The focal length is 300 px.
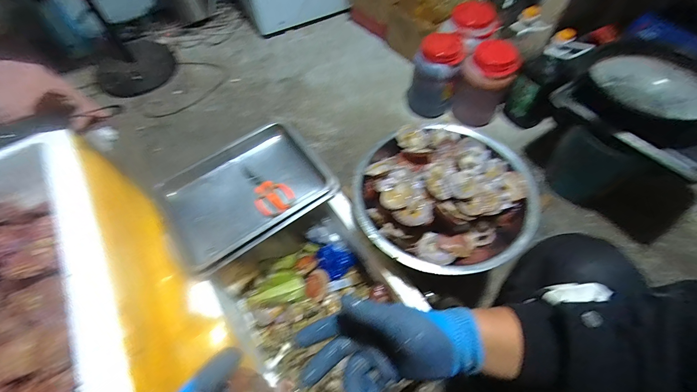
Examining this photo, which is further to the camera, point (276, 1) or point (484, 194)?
point (276, 1)

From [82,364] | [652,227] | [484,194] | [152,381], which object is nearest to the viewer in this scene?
[82,364]

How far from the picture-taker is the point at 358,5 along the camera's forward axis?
1632 mm

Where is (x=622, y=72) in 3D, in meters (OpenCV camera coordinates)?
(0.783, -0.353, 0.867)

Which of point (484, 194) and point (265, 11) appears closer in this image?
point (484, 194)

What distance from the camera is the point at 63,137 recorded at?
51.7cm

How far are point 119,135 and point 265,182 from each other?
2.982 feet

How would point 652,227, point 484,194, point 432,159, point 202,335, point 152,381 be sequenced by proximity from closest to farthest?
point 152,381, point 202,335, point 484,194, point 432,159, point 652,227

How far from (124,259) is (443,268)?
52.4cm

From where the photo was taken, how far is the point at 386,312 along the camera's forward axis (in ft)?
1.01

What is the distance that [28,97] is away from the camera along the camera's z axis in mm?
1093

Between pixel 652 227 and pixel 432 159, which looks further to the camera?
pixel 652 227

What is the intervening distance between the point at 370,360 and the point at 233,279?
0.53 metres

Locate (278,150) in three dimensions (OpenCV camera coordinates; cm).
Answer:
(-19.3, -12.5, 83.4)

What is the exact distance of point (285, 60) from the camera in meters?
1.55

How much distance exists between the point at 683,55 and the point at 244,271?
124.2 cm

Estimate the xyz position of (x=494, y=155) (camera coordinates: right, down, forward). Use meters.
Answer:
(0.348, -0.097, 0.723)

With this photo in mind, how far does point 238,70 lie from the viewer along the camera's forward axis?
4.908 feet

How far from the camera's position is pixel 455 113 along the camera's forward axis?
1288 millimetres

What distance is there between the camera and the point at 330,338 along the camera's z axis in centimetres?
34.4

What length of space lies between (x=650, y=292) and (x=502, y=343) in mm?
159

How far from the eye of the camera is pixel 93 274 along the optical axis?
383mm

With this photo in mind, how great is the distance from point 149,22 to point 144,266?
174.9 cm
